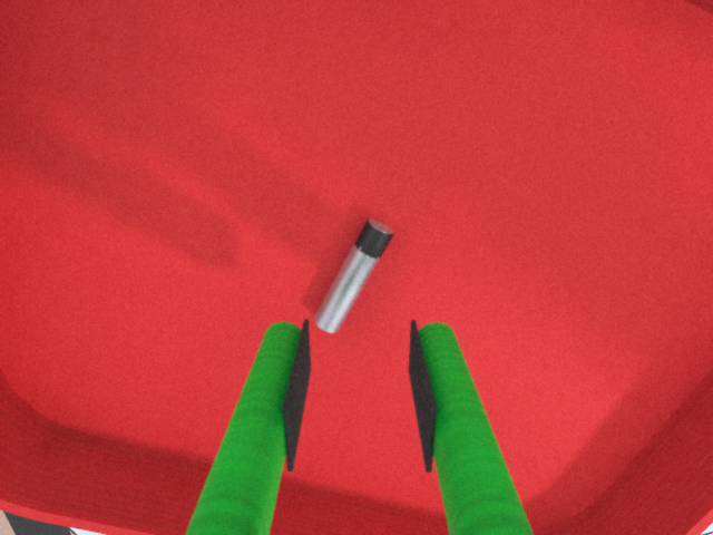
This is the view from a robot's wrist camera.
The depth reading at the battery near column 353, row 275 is 0.15 m.
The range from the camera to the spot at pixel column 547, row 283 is 0.16 m.
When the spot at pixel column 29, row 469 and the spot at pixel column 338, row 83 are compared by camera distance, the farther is the spot at pixel column 29, row 469.
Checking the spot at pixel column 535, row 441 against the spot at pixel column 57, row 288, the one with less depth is the spot at pixel column 57, row 288.
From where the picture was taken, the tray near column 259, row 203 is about 0.15 m away.
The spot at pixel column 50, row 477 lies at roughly 0.17 m from the camera.
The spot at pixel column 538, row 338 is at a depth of 0.18 m.
